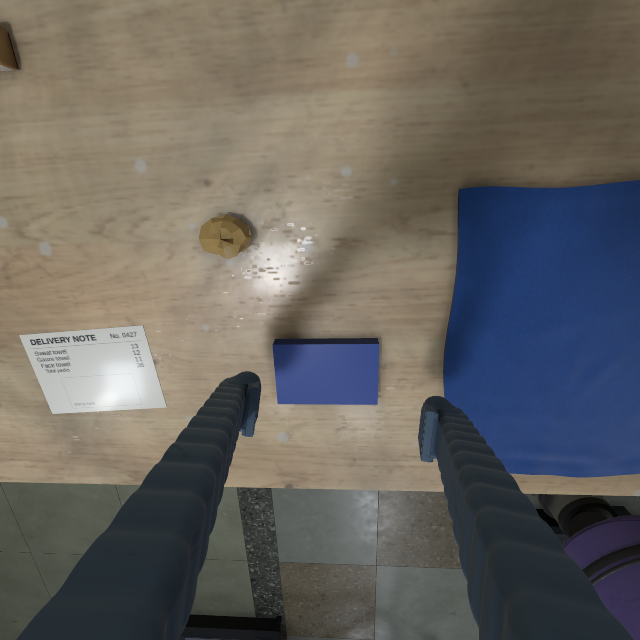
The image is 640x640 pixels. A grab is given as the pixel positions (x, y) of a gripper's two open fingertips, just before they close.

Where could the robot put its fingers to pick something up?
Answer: [[222, 265], [233, 204]]

